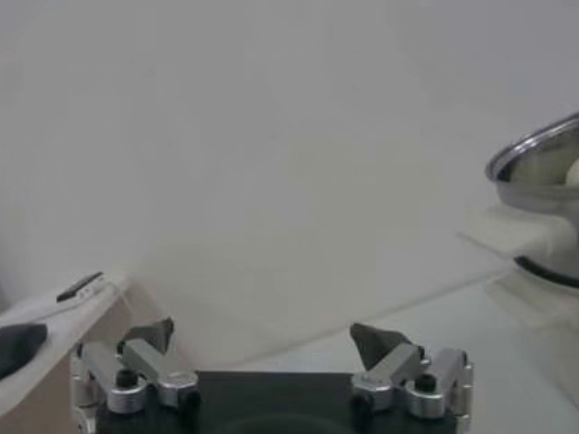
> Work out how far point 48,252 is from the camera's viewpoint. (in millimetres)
689 millimeters
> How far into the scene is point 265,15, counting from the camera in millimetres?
619 millimeters
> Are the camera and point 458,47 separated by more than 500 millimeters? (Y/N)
Y
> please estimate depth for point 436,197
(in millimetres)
671 millimeters
